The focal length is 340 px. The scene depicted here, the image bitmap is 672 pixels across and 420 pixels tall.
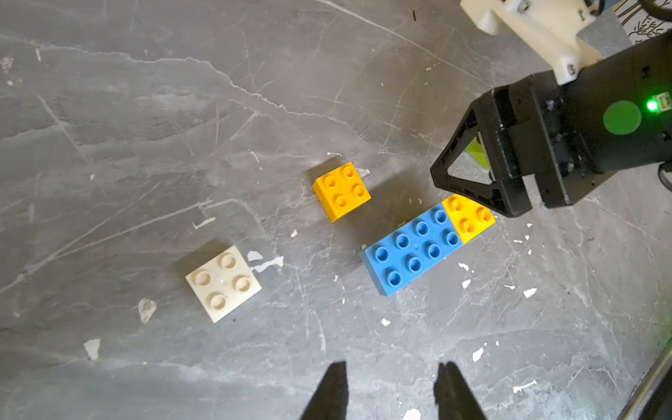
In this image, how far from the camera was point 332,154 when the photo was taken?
276 mm

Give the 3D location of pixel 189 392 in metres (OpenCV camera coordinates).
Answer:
(-0.084, 0.101, 0.222)

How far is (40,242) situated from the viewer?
0.22m

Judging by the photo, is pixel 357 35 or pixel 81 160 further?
pixel 357 35

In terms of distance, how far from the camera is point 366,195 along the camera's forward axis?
0.26 meters

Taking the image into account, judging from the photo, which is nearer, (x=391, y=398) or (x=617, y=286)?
(x=391, y=398)

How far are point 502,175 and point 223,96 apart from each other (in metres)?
0.21

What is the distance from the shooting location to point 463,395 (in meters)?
0.08

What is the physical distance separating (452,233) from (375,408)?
12.9 cm

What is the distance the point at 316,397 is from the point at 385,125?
24.6cm

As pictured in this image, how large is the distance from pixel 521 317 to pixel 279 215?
0.746 feet

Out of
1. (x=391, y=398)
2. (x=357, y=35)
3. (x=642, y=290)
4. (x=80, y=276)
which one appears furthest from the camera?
(x=642, y=290)

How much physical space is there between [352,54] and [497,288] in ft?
0.78

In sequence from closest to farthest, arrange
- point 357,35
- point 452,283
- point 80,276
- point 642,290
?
1. point 80,276
2. point 452,283
3. point 357,35
4. point 642,290

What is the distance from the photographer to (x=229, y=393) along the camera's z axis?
22.6 centimetres

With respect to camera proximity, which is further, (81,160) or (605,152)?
(81,160)

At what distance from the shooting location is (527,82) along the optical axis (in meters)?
0.16

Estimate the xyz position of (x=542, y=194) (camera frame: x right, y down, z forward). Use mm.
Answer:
(104, -7, 155)

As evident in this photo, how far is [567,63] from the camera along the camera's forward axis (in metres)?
0.16

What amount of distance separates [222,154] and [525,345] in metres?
0.29

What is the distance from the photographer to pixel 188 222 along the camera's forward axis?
24.2 centimetres

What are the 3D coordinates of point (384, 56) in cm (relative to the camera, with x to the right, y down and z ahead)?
(4.8, -13.7, 31.1)

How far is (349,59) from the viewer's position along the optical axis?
0.985ft
